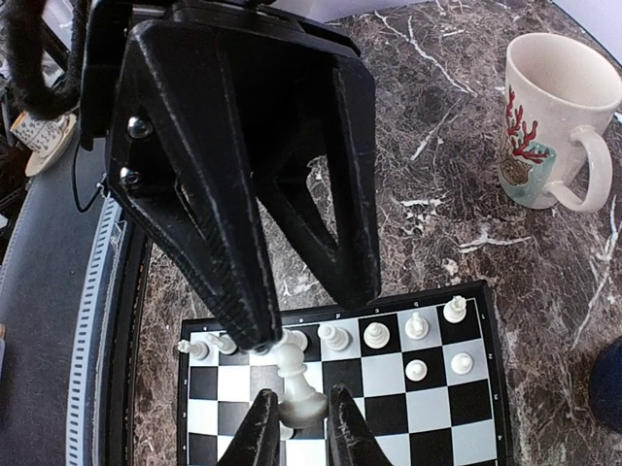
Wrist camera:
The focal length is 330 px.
From the camera's point of view, is the spot at pixel [466, 137] more than 30 in away? Answer yes or no.
no
Let me know the depth of the board seen at [486, 442].
about 7.2 in
how far is it the spot at pixel [466, 137] to the board seen at [486, 442]
about 11.6 in
The spot at pixel [306, 313] is how far from the camera?
about 10.8 in
